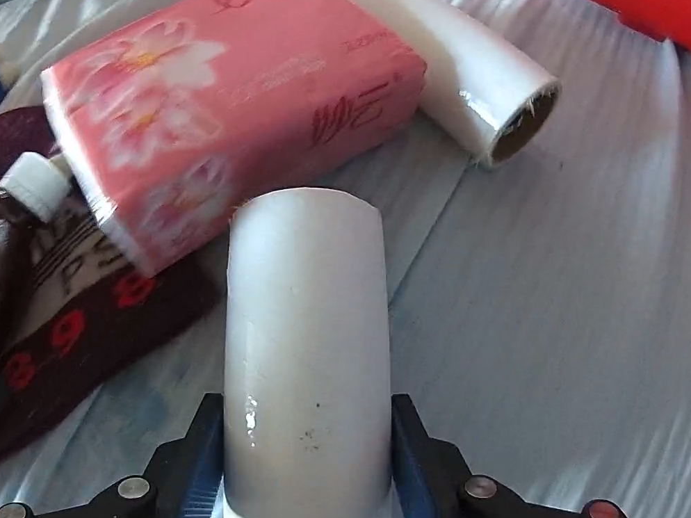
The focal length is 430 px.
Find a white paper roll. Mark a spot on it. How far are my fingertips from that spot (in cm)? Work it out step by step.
Where the fingertips would meet: at (310, 409), depth ≈ 12.9 cm
White paper roll: at (306, 378), depth ≈ 9.4 cm
Forward = object depth − fingertip depth = 9.4 − 12.9 = -3.5 cm
Right of the fingertips ≈ -0.1 cm
Down from the fingertips ≈ -1.7 cm
Total distance = √(forward² + right² + down²) = √((-3.5)² + (-0.1)² + (-1.7)²) = 3.9 cm
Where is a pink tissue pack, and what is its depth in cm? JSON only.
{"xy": [244, 90], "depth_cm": 10.9}
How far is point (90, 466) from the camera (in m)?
0.14
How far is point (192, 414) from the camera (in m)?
0.14
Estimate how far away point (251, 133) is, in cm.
10.7
